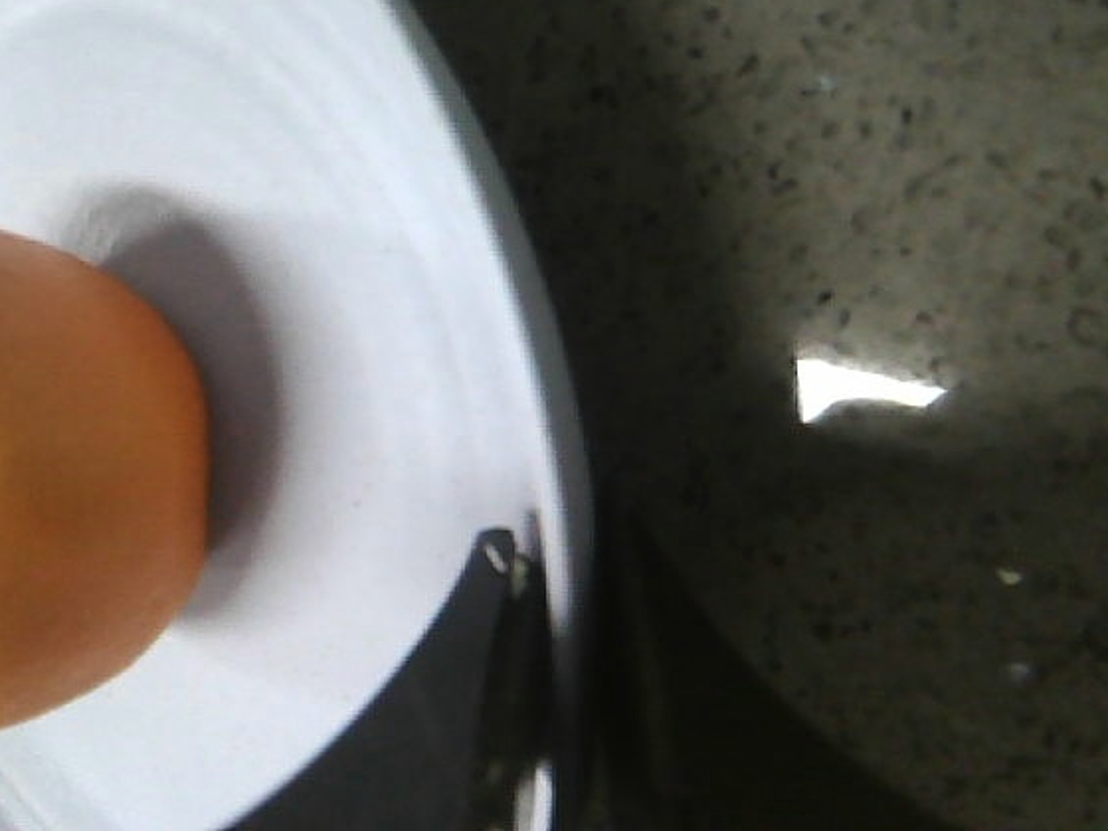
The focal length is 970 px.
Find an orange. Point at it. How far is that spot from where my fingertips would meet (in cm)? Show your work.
Where the fingertips would meet: at (571, 600), depth ≈ 11.7 cm
Orange: at (62, 400), depth ≈ 12.7 cm
Forward = object depth - fingertip depth = 12.7 - 11.7 = 1.0 cm
Right of the fingertips ≈ -6.6 cm
Down from the fingertips ≈ -2.3 cm
Straight-line distance = √(forward² + right² + down²) = √(1.0² + (-6.6)² + (-2.3)²) = 7.1 cm
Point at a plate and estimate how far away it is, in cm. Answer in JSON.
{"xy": [181, 84], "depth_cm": 14.8}
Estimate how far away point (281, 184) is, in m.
0.141
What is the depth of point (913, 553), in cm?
11.7
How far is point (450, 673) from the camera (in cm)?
8.1
